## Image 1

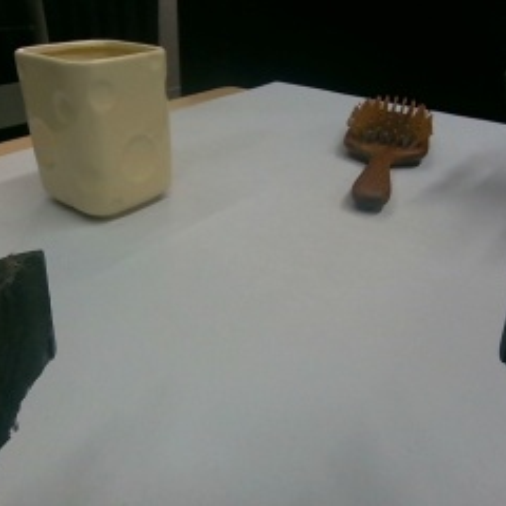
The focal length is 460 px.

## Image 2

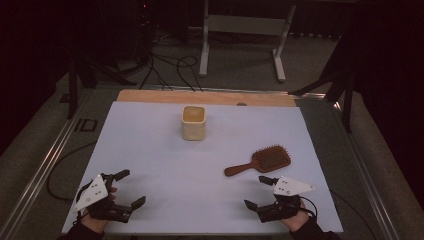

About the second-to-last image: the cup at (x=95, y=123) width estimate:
9.9 centimetres.
